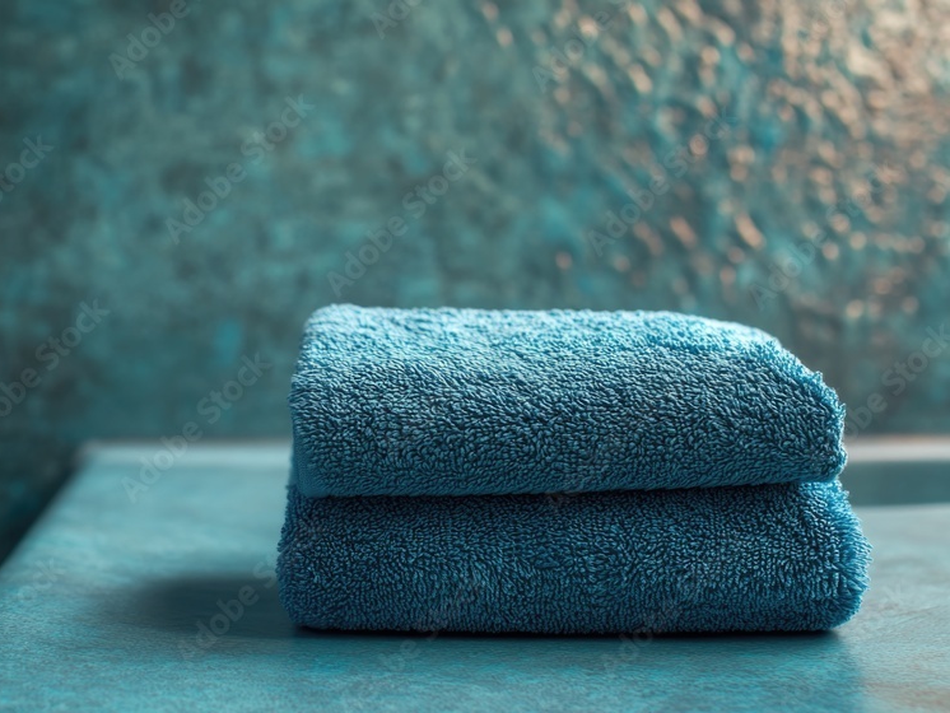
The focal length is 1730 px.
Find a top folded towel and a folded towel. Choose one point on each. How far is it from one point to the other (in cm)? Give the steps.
Top folded towel: at (550, 405), depth ≈ 84.3 cm
Folded towel: at (578, 563), depth ≈ 84.7 cm
Difference in the image plane ≈ 7.9 cm
Depth difference = 84.7 - 84.3 = 0.4 cm
Straight-line distance = √(difference in the image plane² + depth difference²) = √(7.9² + 0.4²) = 7.9 cm
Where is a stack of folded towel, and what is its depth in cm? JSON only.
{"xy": [563, 479], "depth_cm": 84.1}
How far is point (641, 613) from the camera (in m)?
0.855
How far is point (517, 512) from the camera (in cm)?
85.8
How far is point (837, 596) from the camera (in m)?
0.850
